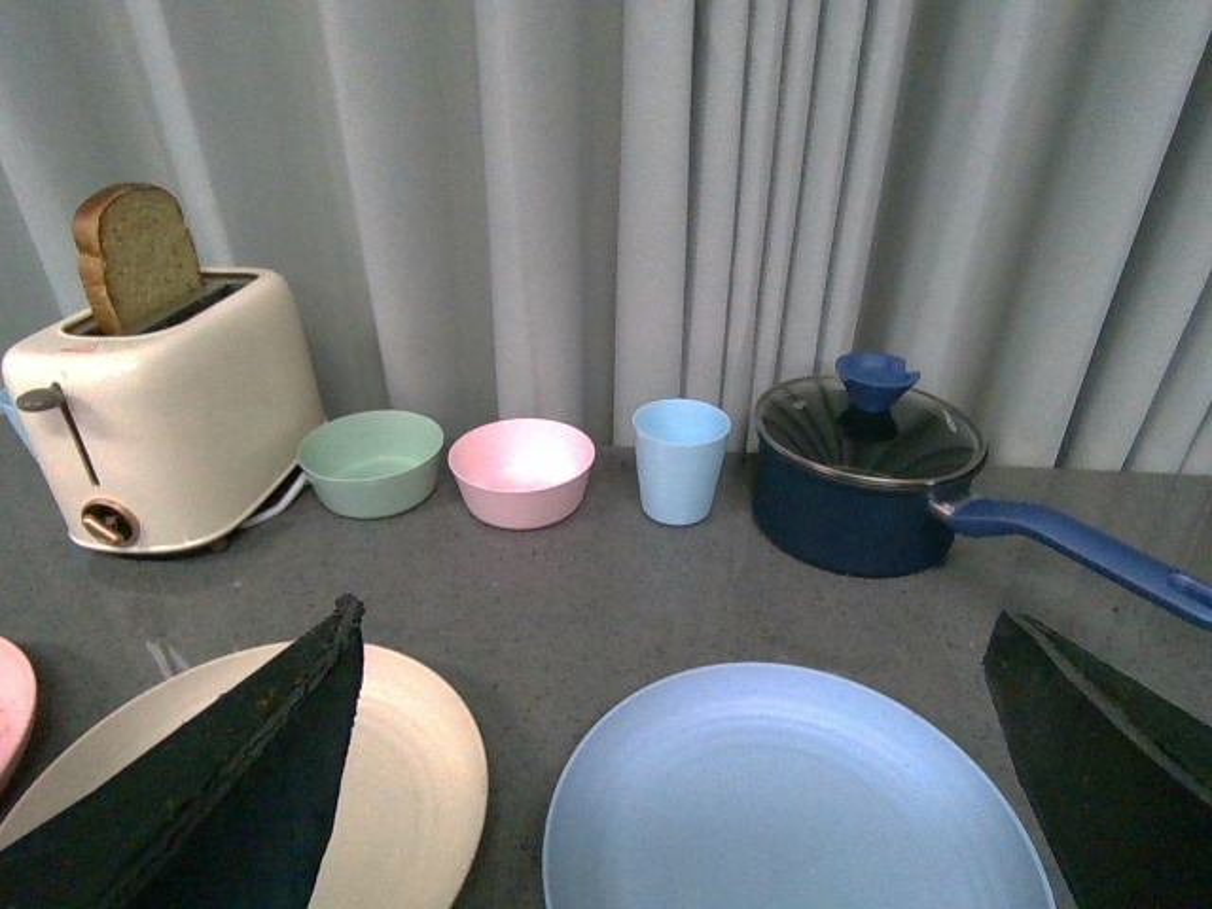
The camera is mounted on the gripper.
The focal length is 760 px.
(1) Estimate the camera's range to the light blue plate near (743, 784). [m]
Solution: Roughly 0.390 m
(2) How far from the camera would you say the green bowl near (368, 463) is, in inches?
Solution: Roughly 25.8 in
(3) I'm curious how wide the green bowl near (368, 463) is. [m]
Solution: Roughly 0.108 m
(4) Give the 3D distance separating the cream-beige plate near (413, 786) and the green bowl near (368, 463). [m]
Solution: Roughly 0.341 m
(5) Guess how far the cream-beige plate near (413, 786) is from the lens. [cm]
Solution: Roughly 37.8 cm
